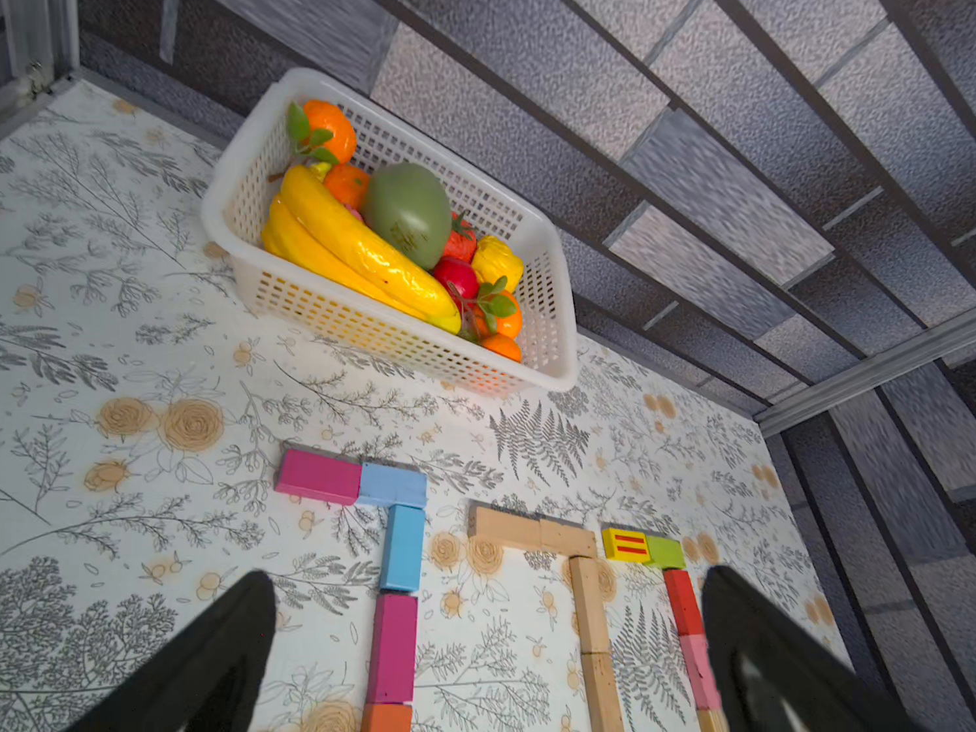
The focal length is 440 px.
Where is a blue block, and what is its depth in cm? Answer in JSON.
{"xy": [404, 534], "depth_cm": 35.8}
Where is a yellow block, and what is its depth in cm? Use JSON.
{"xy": [626, 548], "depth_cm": 48.3}
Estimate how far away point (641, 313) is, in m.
0.717
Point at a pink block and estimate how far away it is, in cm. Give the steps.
Position in the image: (317, 477)
Edges: (280, 468), (359, 486)
Apparent span = sqrt((359 - 280)^2 + (486 - 468)^2) = 81 px
Actual span ≈ 6.1 cm
Distance from the camera = focal length * actual span / apparent span = 440 * 6.1 / 81 = 33.1 cm
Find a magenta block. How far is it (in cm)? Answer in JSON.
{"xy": [692, 640], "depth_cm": 46.8}
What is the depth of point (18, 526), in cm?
25.1
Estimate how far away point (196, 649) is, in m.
0.071
